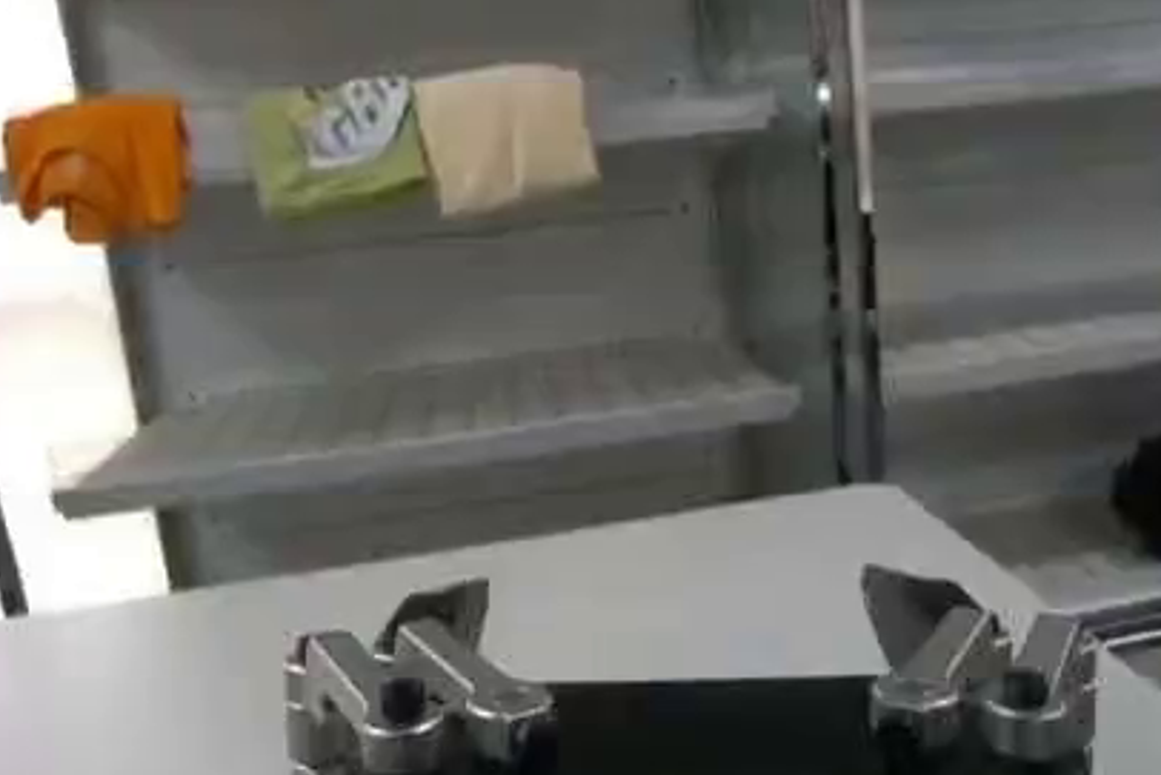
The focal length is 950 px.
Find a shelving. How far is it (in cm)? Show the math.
Position in the image: (270, 441)
Edges: (105, 462), (766, 376)
Span in pixels = √((766 − 105)² + (462 − 376)²) = 667 px
Physical span ≈ 87.2 cm
Depth = focal length × physical span / span in pixels = 950 × 87.2 / 667 = 124.2 cm
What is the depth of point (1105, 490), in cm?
170.2
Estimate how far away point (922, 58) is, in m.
1.569
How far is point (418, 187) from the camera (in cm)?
108.2
